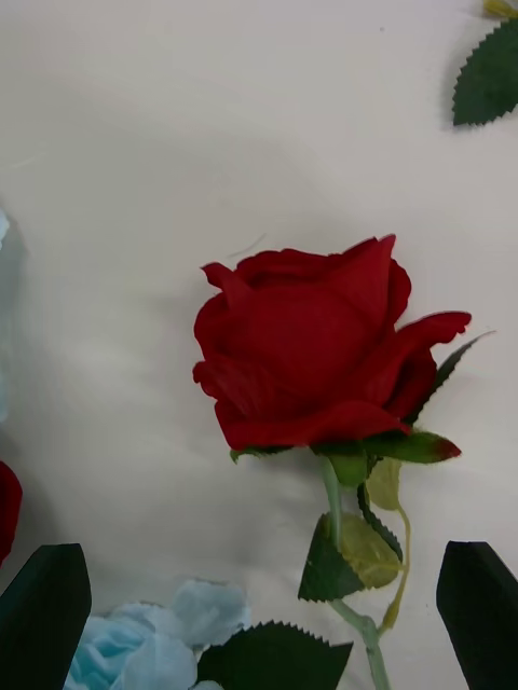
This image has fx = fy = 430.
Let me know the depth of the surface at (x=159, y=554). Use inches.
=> approx. 7.1 in
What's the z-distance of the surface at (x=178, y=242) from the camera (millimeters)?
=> approx. 173 mm
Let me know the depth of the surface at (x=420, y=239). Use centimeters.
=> approx. 17.1 cm
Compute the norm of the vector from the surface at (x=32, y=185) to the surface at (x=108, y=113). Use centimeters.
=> approx. 4.3 cm
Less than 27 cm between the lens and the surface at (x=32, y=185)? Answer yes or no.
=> yes
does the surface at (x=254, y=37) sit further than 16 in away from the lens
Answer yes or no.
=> no
